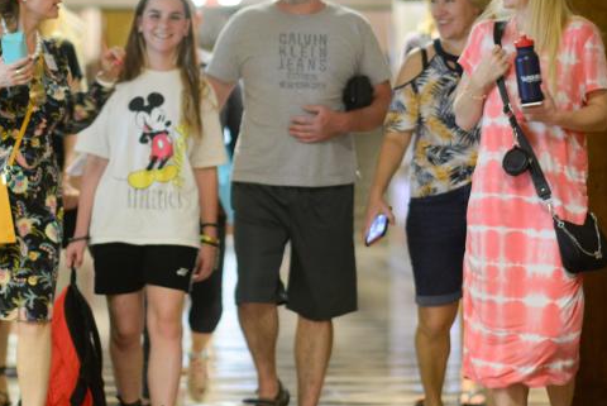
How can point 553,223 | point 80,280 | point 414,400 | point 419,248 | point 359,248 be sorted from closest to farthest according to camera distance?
point 553,223 → point 419,248 → point 414,400 → point 80,280 → point 359,248

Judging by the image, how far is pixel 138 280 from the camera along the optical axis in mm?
10140

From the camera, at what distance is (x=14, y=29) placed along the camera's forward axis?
9.62 metres

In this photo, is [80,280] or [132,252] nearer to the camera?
[132,252]

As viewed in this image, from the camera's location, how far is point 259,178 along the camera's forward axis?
1083 centimetres

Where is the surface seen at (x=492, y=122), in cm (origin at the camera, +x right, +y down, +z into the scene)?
(50, -21, 913)

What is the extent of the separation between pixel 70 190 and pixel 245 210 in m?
0.81

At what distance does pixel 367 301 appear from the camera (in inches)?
1001

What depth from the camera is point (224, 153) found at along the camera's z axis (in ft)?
34.0

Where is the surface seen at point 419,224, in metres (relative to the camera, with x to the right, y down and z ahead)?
(0.36, 0.07, 10.68)

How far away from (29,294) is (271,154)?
161cm

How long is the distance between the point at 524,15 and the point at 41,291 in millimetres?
1515

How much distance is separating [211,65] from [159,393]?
1.44 meters

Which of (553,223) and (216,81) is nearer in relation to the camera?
(553,223)

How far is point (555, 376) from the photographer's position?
899 centimetres

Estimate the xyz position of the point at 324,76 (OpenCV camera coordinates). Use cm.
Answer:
(7, -40, 1090)

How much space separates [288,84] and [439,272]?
797mm

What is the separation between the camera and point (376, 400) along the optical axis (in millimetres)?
13757

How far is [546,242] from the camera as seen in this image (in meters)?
8.89

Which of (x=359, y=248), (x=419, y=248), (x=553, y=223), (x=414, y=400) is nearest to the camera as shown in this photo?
(x=553, y=223)

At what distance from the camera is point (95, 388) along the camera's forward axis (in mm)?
10129

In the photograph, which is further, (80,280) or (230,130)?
(80,280)

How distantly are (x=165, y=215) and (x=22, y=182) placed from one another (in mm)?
704
